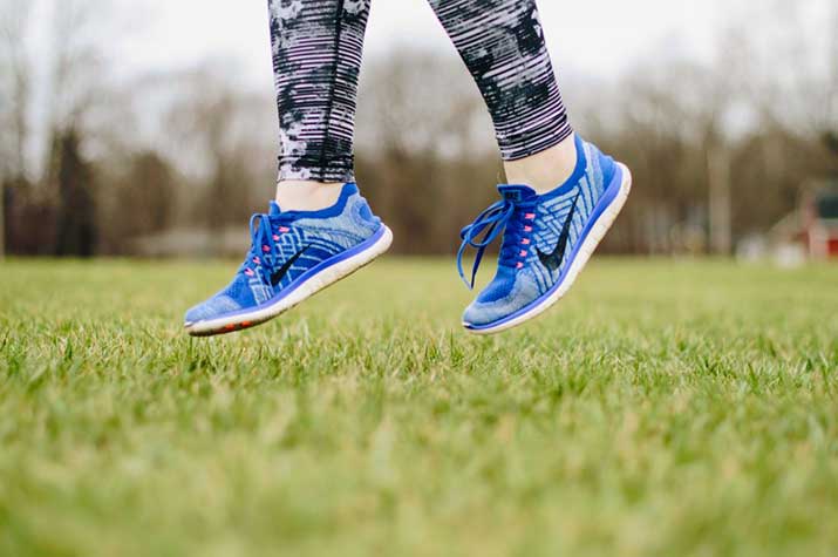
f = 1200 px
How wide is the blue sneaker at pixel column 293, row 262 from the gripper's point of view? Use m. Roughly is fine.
0.1

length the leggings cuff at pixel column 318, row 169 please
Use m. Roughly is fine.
0.1

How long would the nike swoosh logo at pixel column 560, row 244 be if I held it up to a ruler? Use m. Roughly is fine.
0.1

